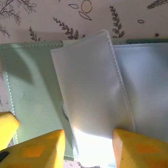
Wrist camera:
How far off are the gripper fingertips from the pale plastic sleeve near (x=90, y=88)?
3.4 cm

